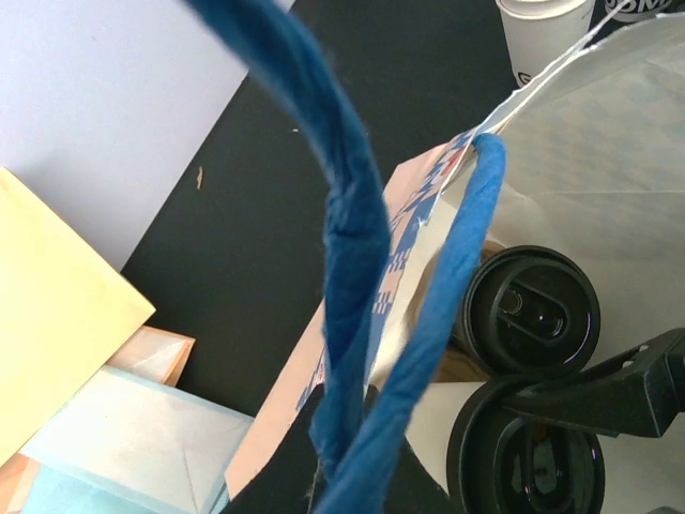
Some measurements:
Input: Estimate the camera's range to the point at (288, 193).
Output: 54.0 cm
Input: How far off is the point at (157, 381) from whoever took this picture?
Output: 47.4 cm
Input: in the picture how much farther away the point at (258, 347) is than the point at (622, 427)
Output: 32.5 cm
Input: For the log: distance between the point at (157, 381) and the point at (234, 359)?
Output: 9.1 cm
